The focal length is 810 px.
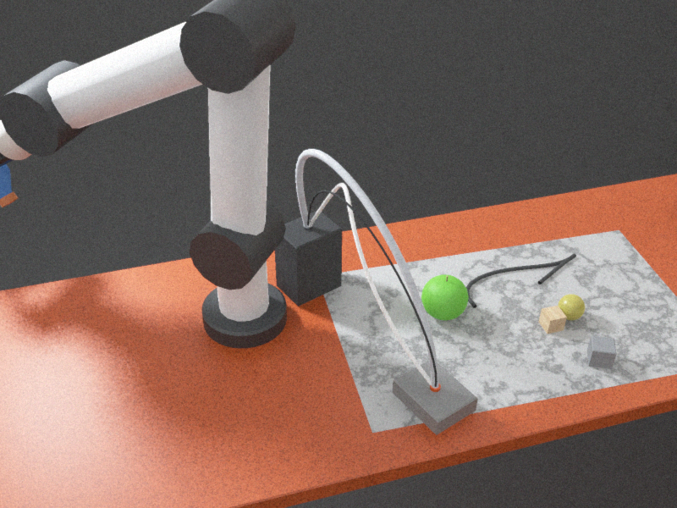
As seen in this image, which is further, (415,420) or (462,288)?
(462,288)

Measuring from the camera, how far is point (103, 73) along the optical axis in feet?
3.571

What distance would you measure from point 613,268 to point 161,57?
0.861 metres

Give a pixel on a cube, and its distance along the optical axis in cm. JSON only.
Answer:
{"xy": [553, 319], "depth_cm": 128.6}

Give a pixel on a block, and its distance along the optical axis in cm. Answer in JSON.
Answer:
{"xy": [601, 352], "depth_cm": 122.4}

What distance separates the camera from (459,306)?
1.287 m

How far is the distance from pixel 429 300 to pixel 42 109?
2.101 ft

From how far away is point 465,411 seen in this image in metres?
1.154

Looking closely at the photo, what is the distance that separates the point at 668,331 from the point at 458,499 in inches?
31.60

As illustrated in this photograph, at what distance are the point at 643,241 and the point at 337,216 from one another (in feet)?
4.722

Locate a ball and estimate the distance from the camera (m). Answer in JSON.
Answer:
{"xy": [572, 306], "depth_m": 1.299}

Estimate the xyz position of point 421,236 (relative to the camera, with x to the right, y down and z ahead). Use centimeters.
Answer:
(15.2, -3.2, 150.1)

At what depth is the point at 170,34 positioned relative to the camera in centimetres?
102.7

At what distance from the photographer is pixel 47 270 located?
8.435 ft

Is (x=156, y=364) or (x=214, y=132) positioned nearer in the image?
(x=214, y=132)

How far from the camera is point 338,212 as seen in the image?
9.299 ft

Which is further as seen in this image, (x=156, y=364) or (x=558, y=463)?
(x=558, y=463)

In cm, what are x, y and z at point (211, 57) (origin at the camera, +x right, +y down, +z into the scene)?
(-15.2, -23.6, 97.4)

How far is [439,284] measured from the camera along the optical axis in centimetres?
129.1

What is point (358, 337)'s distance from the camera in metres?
1.292
